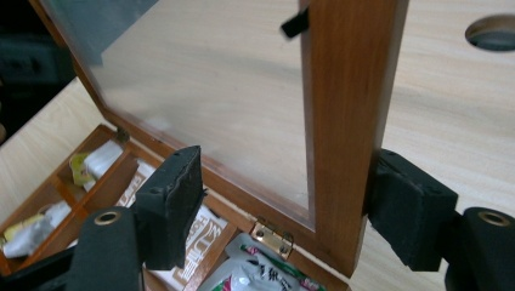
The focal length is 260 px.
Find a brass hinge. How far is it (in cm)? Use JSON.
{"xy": [277, 239], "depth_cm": 14.0}
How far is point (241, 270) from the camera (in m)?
0.143
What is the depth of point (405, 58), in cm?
24.0
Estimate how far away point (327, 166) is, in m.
0.079
